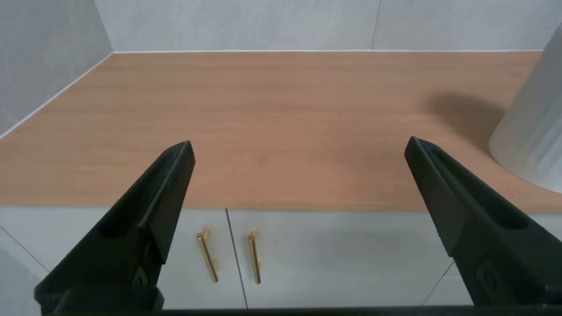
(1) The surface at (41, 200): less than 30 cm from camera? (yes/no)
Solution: no
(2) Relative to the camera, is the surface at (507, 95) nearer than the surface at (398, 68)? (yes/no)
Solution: yes
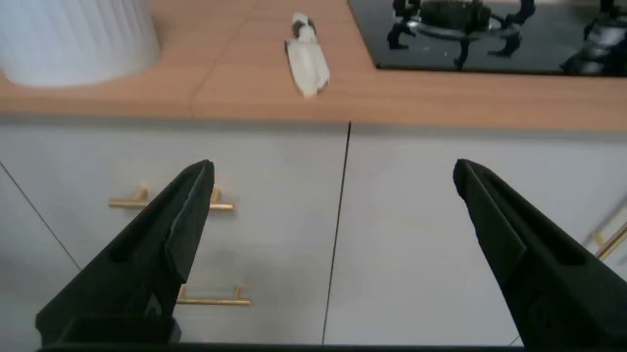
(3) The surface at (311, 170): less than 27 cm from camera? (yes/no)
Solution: no
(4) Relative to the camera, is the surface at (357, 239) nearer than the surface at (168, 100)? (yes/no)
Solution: no
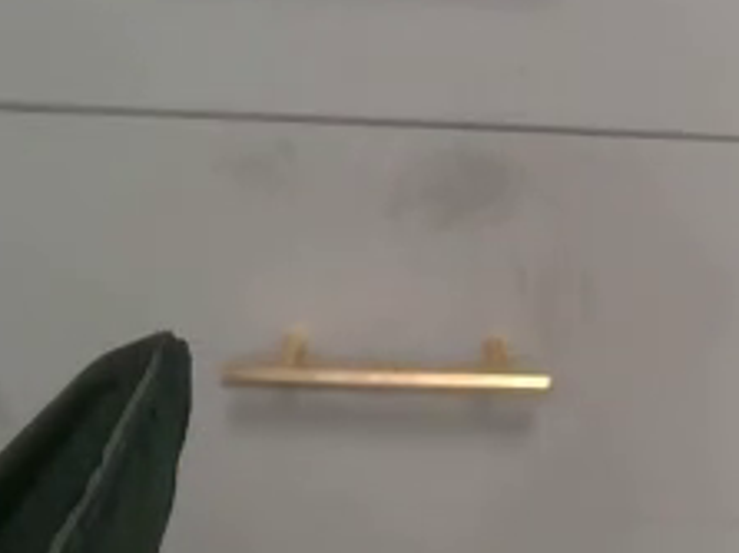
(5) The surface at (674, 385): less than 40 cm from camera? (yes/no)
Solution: no
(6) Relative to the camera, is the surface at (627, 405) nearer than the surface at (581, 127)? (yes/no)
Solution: no
